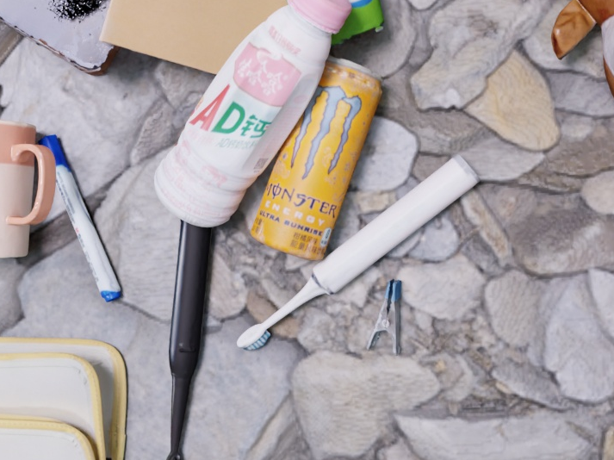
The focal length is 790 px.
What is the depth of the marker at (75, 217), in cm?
64.3
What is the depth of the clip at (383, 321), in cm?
58.6
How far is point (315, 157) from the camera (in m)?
0.560
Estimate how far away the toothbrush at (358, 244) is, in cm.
59.2
